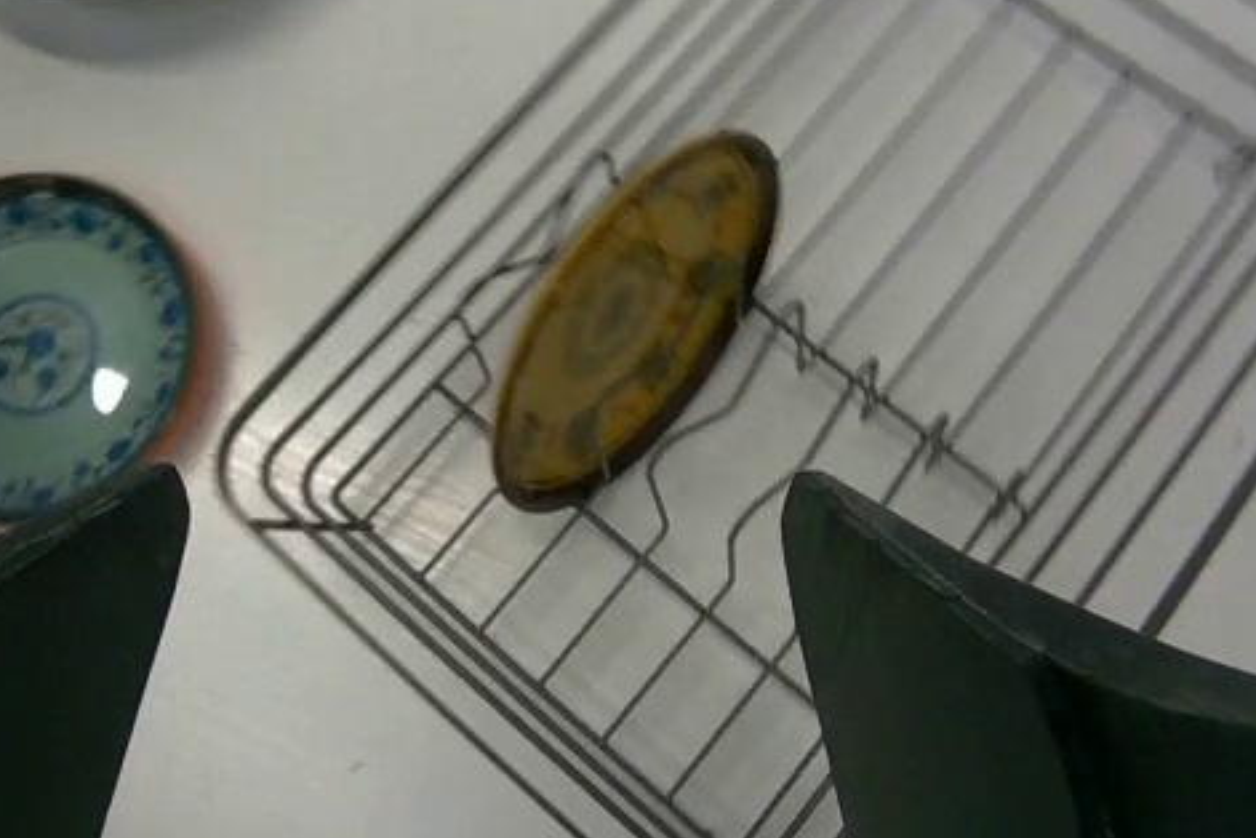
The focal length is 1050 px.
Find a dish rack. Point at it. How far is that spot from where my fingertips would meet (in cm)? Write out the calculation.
Where the fingertips would meet: pixel (478, 495), depth ≈ 14.9 cm
Dish rack: pixel (1025, 41), depth ≈ 47.0 cm
Ahead = object depth - fingertip depth = 47.0 - 14.9 = 32.1 cm
Right of the fingertips ≈ 23.5 cm
Down from the fingertips ≈ -16.4 cm
Distance = sqrt(ahead^2 + right^2 + down^2) = sqrt(32.1^2 + 23.5^2 + (-16.4)^2) = 43.0 cm
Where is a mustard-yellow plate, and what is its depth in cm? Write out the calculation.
Location: (636, 313)
Edge pixels: (506, 495), (759, 141)
Apparent size = sqrt((759 - 506)^2 + (495 - 141)^2) = 435 px
Real size ≈ 14.7 cm
Depth = focal length * real size / apparent size = 1050 * 14.7 / 435 = 35.5 cm
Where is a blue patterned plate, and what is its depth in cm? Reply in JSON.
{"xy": [20, 334], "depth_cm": 43.7}
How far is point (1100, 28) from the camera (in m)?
0.47
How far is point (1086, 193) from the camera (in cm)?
45.0
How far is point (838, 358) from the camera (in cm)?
43.2
